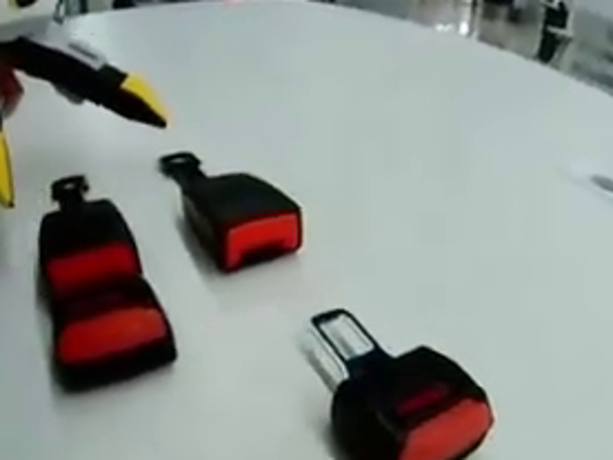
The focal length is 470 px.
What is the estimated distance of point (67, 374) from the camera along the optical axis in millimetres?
165

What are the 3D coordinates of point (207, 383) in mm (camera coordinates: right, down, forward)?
(-41, 65, 190)

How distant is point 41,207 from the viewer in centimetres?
29.8

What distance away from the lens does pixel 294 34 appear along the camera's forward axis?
3.037 ft

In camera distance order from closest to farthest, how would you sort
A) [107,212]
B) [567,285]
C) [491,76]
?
[107,212] < [567,285] < [491,76]

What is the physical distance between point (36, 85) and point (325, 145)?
456 millimetres

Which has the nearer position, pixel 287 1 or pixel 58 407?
pixel 58 407

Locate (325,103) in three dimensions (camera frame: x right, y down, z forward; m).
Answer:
(0.023, -0.143, 0.522)

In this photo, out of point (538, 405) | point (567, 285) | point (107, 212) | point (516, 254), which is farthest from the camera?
point (516, 254)

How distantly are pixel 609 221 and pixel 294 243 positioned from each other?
0.292m

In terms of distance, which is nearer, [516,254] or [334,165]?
[516,254]

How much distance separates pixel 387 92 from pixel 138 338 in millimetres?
501

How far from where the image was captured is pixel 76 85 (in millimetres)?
305

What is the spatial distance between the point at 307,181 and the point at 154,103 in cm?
12.7

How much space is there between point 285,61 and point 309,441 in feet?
2.061

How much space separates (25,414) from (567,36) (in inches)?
153.32

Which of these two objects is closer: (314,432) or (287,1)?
(314,432)

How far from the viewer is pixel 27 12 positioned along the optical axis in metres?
0.267

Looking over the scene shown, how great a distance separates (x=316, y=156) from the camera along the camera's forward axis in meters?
0.394

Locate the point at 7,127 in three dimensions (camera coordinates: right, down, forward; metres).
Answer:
(-0.325, -0.120, 0.436)

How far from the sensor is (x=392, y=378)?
166mm

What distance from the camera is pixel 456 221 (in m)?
0.324

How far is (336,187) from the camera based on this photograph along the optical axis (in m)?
0.349
